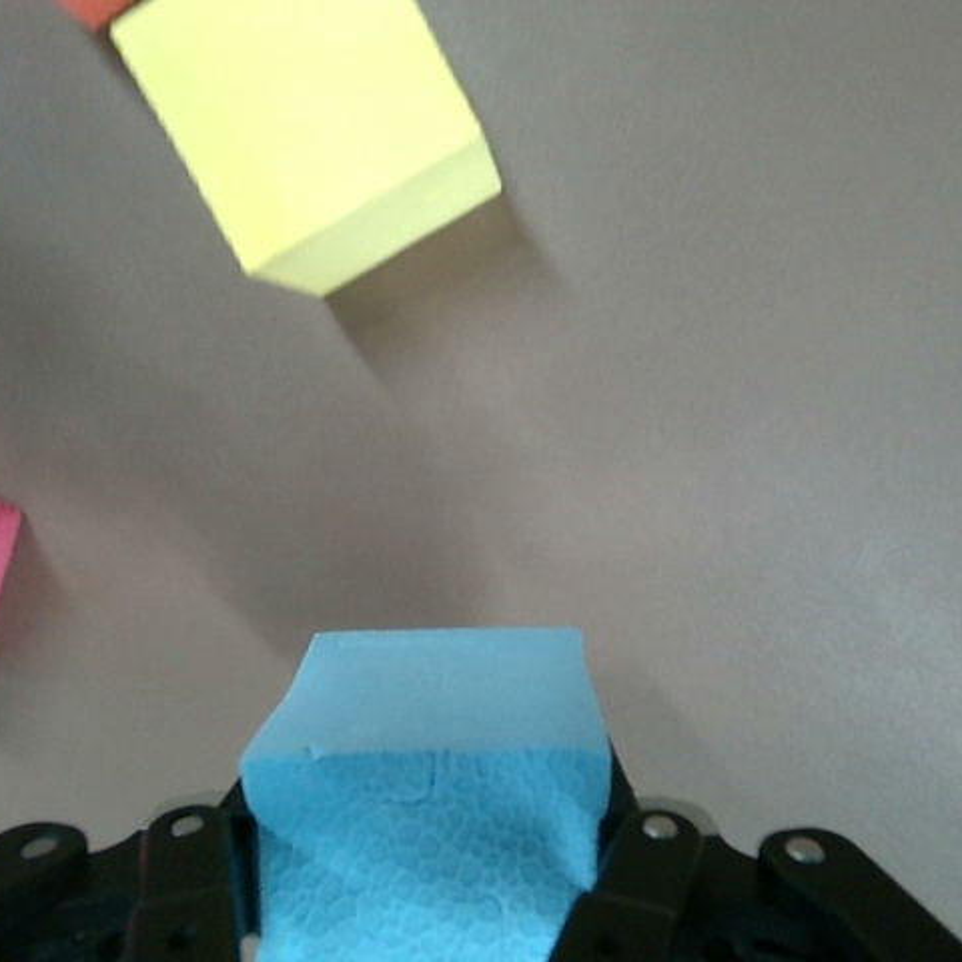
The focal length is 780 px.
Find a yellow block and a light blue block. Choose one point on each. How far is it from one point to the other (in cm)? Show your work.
Yellow block: pixel (321, 125), depth ≈ 16.7 cm
Light blue block: pixel (425, 776), depth ≈ 11.5 cm
Gap across the image ≈ 12.5 cm
Depth gap = 16.7 - 11.5 = 5.2 cm
Distance = √(gap across the image² + depth gap²) = √(12.5² + 5.2²) = 13.5 cm
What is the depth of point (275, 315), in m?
0.235
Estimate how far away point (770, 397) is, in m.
0.226
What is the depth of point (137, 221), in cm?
23.5
